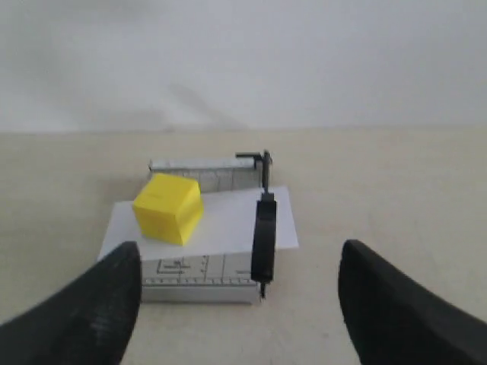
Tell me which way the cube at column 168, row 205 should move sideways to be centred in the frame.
right
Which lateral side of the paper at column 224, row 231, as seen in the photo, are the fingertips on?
right
